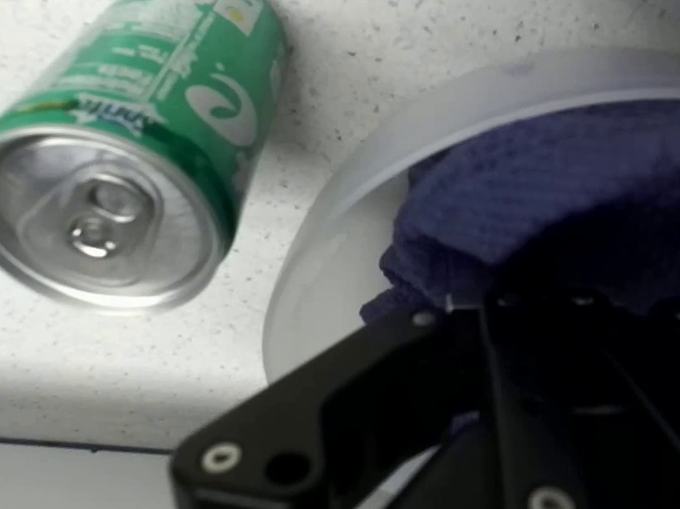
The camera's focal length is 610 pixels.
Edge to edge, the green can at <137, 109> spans 55 millimetres.
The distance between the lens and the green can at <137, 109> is 124 millimetres.
